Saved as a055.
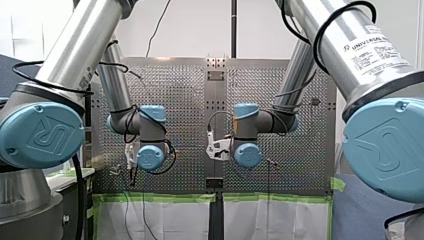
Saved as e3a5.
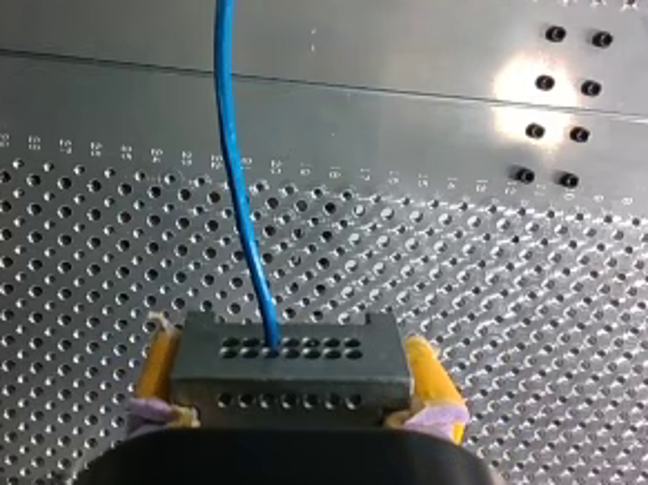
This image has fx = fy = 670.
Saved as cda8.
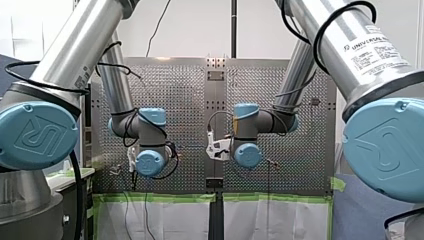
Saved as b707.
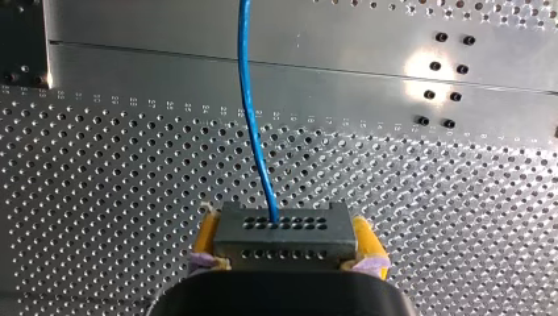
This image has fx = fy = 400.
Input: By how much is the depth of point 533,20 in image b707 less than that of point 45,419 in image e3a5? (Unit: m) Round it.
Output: 0.07 metres
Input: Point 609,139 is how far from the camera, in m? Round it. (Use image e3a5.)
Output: 0.46 metres
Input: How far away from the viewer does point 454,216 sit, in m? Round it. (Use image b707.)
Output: 0.49 metres
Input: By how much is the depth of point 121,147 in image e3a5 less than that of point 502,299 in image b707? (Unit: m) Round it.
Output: 0.09 metres
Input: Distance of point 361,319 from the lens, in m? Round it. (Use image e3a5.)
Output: 0.49 metres
